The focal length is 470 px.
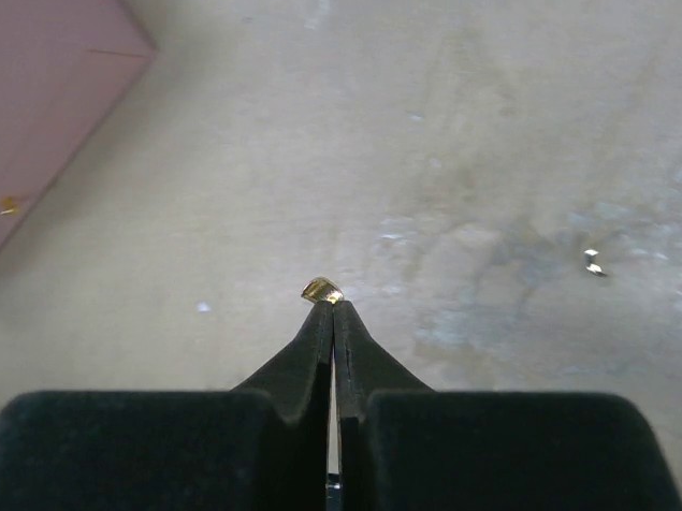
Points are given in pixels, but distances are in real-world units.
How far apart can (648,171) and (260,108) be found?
14.9 cm

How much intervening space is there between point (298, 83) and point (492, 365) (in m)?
0.14

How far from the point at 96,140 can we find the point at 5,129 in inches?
1.98

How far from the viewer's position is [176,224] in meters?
0.23

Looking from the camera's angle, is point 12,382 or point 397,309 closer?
point 397,309

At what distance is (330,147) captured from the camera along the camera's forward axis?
0.19 metres

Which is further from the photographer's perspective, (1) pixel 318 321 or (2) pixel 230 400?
(1) pixel 318 321

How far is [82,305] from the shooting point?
27.5 centimetres

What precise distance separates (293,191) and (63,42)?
0.330 ft

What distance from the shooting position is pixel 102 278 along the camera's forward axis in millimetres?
263

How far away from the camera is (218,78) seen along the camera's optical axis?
0.20 metres

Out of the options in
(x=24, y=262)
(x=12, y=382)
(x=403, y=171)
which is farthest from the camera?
(x=12, y=382)

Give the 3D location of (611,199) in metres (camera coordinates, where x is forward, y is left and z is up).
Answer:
(0.165, -0.096, 0.020)

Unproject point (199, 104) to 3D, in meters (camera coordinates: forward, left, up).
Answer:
(0.209, 0.064, 0.068)

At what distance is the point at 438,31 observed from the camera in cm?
16.8

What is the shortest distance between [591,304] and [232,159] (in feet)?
0.53

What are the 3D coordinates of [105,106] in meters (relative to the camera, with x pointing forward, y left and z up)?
(0.220, 0.112, 0.071)

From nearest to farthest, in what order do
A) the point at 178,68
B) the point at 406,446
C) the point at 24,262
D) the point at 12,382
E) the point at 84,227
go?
the point at 406,446 < the point at 178,68 < the point at 84,227 < the point at 24,262 < the point at 12,382

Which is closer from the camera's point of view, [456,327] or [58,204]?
[456,327]

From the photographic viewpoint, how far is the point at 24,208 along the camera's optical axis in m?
0.26

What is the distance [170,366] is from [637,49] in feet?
0.85

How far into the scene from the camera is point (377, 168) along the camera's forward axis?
7.49 inches

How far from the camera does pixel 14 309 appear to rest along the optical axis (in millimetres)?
299
